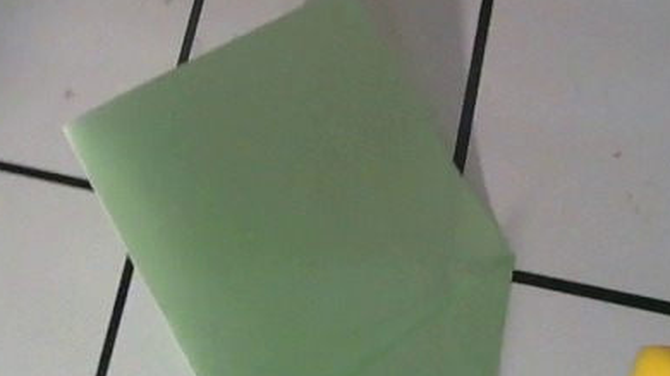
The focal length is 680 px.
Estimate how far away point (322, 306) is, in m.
0.195
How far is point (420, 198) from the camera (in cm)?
20.9
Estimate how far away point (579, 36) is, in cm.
21.0
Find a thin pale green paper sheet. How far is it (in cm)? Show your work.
Location: (322, 261)
Edges: (189, 360), (496, 226)
Size in the image = sqrt((496 - 189)^2 + (360 - 226)^2) = 335 px
True size: about 9.8 cm
Distance from the camera = focal length * true size / size in the image = 680 * 9.8 / 335 = 19.9 cm
